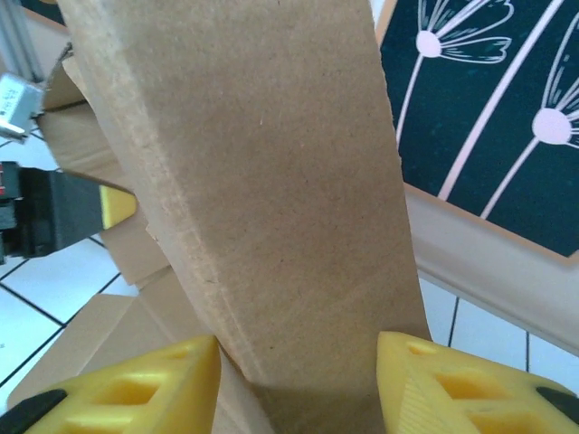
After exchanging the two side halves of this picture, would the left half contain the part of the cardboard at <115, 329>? No
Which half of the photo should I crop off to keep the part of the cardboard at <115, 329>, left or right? Right
